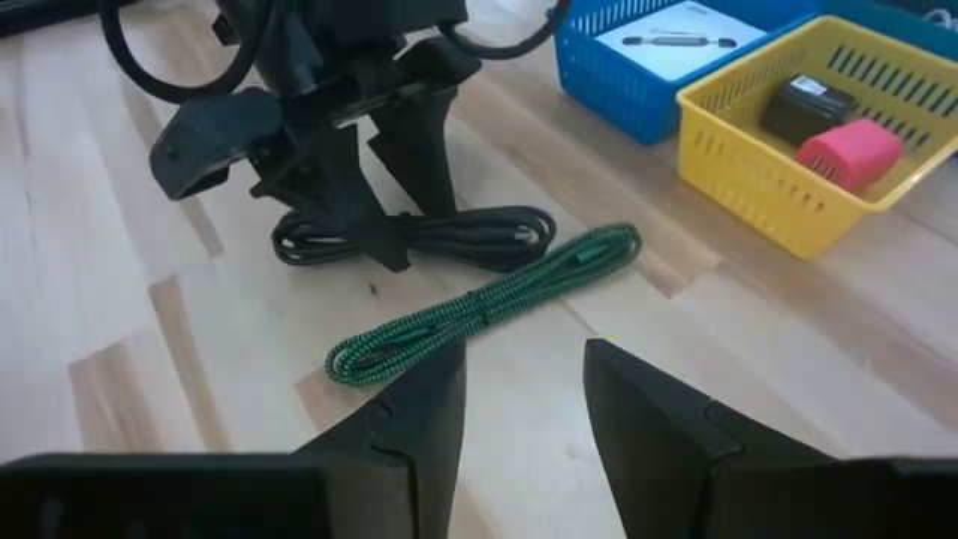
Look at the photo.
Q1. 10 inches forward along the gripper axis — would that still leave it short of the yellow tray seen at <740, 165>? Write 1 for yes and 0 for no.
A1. 0

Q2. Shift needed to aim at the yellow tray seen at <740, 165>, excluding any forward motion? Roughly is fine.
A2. Right by 5 inches; up by 1 inch.

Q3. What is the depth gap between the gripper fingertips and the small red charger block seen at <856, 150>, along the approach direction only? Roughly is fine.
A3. Roughly 7 inches.

